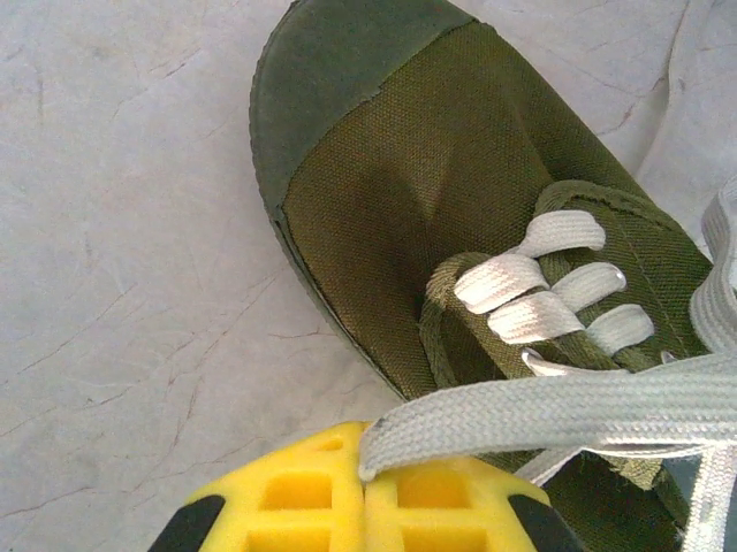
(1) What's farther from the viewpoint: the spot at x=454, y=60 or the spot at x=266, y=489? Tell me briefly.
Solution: The more distant is the spot at x=454, y=60.
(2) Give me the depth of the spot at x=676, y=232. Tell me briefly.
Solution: Roughly 0.125 m from the viewpoint.
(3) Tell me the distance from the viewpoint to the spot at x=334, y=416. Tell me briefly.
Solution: Depth: 0.149 m.
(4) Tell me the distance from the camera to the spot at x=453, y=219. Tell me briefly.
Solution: Somewhere near 0.125 m.
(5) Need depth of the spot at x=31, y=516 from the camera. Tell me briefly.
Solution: 0.135 m or so.
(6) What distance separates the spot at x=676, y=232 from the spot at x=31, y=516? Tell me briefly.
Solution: Straight line: 0.205 m.
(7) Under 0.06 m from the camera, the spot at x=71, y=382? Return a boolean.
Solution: False
